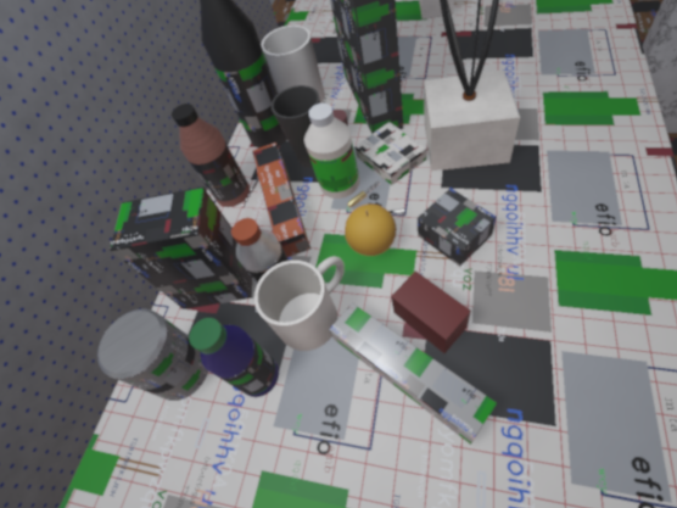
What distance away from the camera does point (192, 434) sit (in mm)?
480

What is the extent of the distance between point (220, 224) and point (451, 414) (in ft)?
1.077

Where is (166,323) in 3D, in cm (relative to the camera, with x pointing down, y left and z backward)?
(7.3, 18.1, -44.1)

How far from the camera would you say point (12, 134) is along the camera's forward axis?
71.7cm

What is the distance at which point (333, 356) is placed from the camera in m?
0.496

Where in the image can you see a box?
(413,373)

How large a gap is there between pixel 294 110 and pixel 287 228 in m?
0.201

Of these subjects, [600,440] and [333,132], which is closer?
[600,440]

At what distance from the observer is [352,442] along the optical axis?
1.452 ft

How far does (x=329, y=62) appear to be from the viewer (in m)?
0.807

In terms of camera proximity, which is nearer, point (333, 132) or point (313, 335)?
point (313, 335)

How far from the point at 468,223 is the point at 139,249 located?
0.378 metres

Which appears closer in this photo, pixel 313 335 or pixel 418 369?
pixel 418 369

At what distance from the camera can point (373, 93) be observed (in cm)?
60.2

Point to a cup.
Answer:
[297, 124]

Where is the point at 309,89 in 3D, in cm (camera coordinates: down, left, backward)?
(-24.0, 4.1, -59.8)

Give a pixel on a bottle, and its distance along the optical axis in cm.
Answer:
(211, 157), 56.7 cm

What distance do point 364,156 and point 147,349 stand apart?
0.397m

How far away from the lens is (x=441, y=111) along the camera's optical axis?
1.819ft

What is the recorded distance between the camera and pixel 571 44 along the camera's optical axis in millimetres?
707
